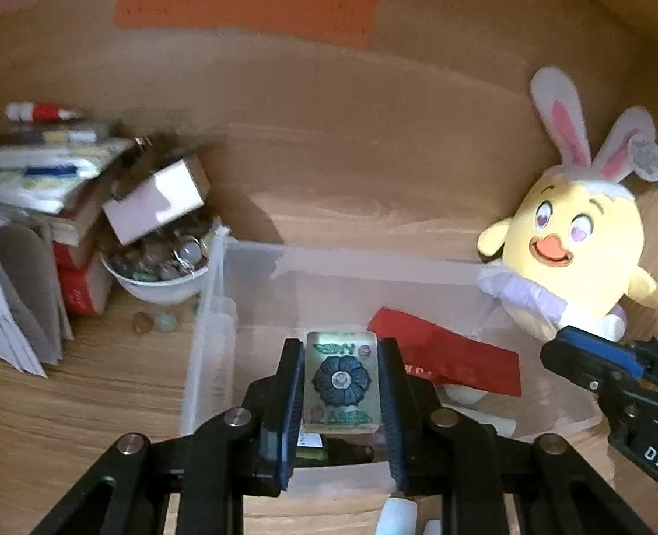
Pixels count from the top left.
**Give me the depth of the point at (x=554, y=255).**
It's roughly 28.1cm from the lens.

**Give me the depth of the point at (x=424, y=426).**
It's roughly 7.7cm from the lens.

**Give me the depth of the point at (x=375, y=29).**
It's roughly 23.9cm from the lens.

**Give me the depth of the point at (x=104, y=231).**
It's roughly 23.9cm from the lens.

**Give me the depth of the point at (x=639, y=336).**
It's roughly 27.8cm from the lens.

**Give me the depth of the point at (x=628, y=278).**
It's roughly 24.9cm from the lens.

